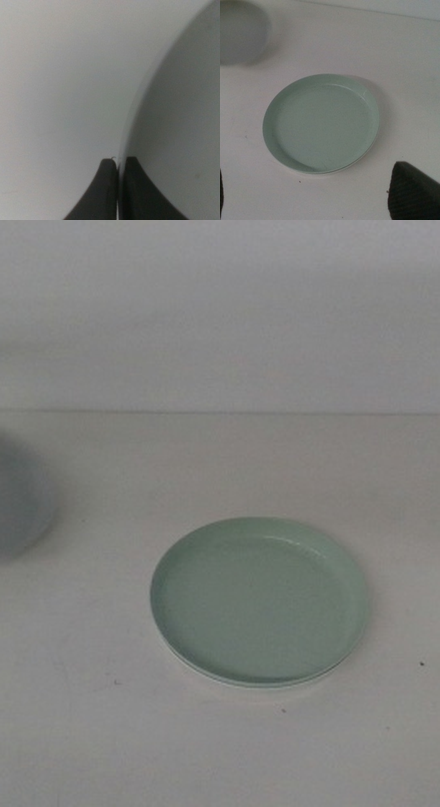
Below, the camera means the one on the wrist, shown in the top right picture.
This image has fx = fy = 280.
the mint bowl near (322, 122) approach depth from the jaw tips: 12.5 inches
the mint bowl near (322, 122) left/right of gripper: right
